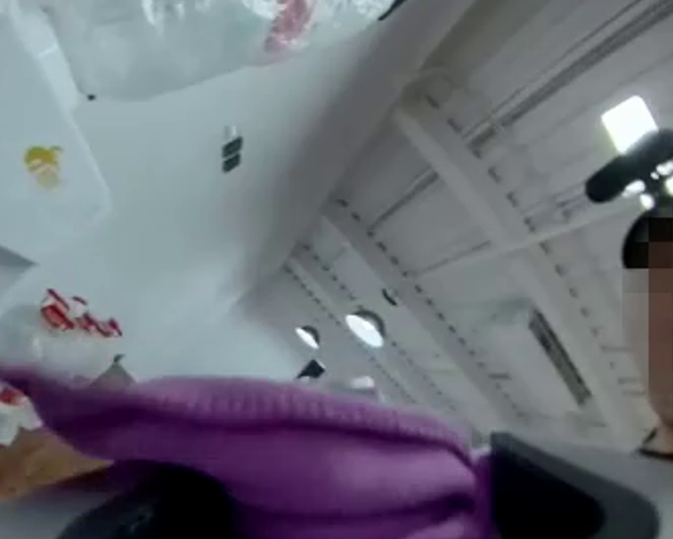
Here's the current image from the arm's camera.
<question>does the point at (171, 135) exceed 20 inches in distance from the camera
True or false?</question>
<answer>true</answer>
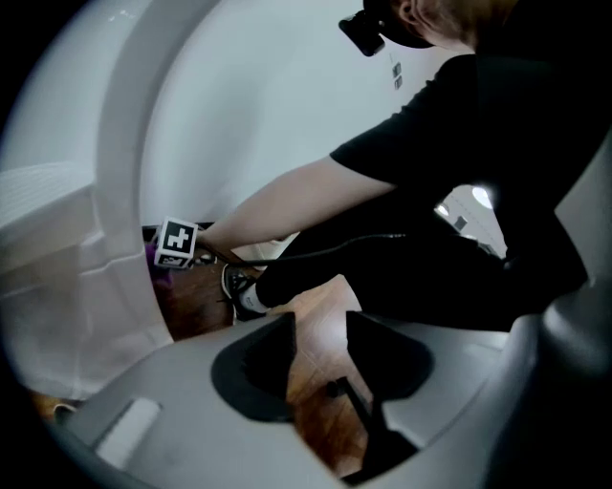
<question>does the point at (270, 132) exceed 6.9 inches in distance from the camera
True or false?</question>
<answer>true</answer>
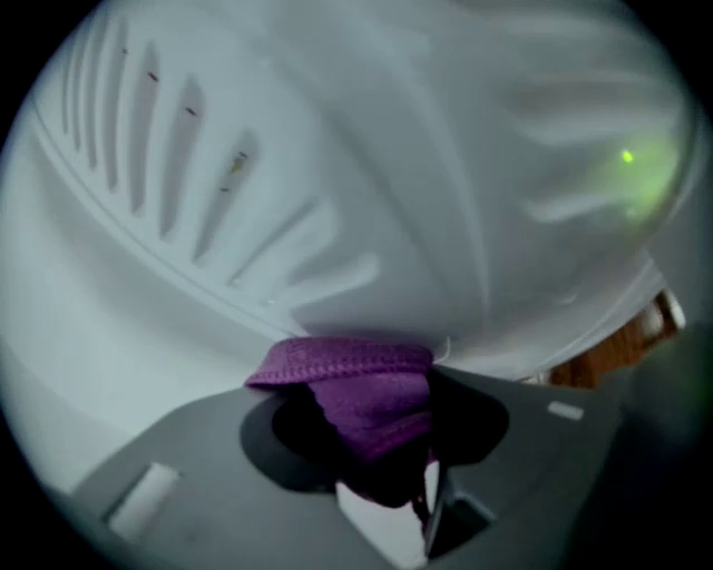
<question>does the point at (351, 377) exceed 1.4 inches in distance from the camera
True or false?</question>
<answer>true</answer>
